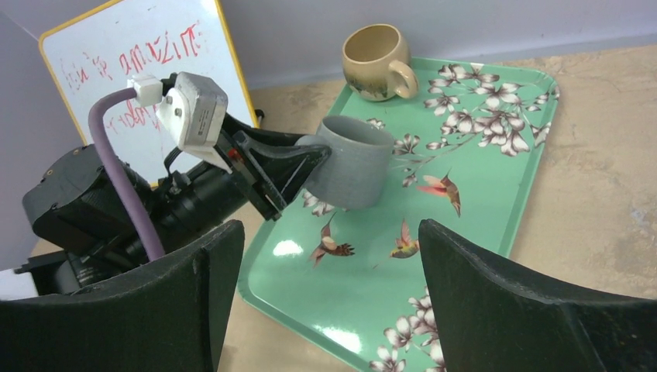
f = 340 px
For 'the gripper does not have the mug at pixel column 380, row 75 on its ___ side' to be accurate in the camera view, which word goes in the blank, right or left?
Left.
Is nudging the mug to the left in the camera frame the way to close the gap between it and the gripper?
Yes.
